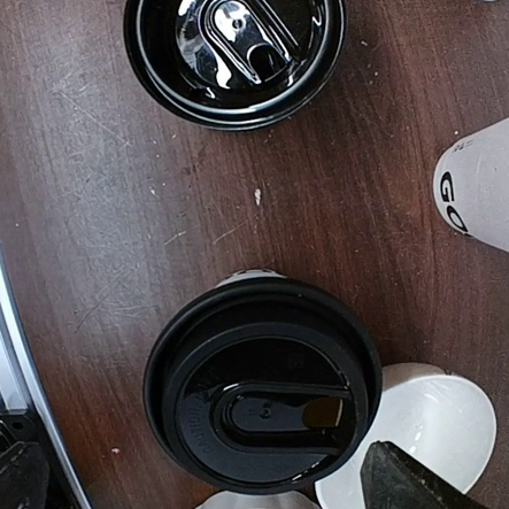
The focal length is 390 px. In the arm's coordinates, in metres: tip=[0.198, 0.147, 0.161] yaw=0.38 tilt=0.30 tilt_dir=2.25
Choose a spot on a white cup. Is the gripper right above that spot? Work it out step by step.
White cup: pixel (496, 179)
Spot straight below the gripper: (212, 417)
Error right in the image ≈ 0.127 m
Error up in the image ≈ 0.083 m
Image right, in the arm's axes = (cos(yaw), sin(yaw)) = (cos(0.38), sin(0.38)) = (0.929, 0.371)
Image up, in the arm's axes = (-sin(yaw), cos(yaw)) = (-0.371, 0.929)
Move = error right * image right + error up * image up = 0.127 * (0.929, 0.371) + 0.083 * (-0.371, 0.929) = (0.087, 0.124) m
Target = tip + move = (0.198, 0.147) + (0.087, 0.124) = (0.285, 0.271) m
Length of the move = sqrt(0.087^2 + 0.124^2) = 0.151 m
Lined up (within 0.02 m)? 0.151 >= 0.02, so no
